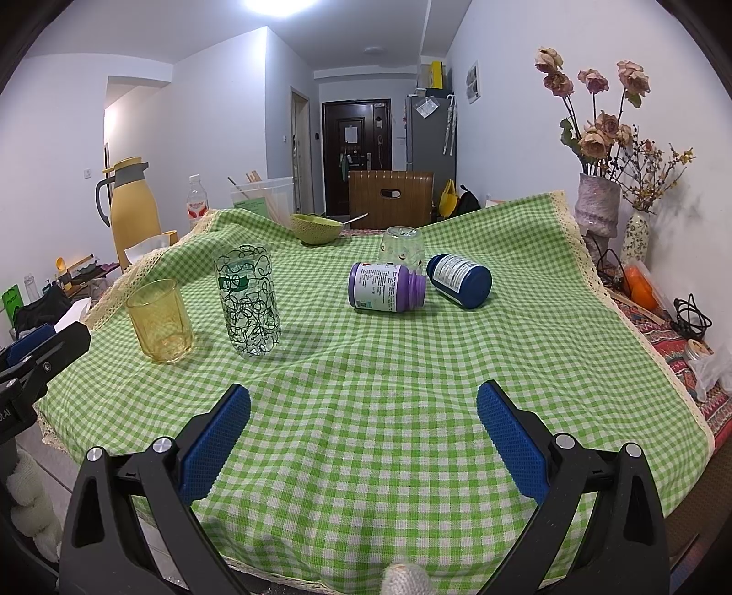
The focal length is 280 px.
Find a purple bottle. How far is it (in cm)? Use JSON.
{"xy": [384, 288], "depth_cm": 35.0}
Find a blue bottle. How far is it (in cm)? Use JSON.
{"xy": [466, 282], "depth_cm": 35.8}
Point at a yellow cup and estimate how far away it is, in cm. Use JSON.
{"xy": [156, 308], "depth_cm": 25.1}
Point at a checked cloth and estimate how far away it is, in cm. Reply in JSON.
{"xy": [364, 459], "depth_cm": 18.8}
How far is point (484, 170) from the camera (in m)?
1.837
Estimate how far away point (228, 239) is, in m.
0.573
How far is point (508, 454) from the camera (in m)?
0.075
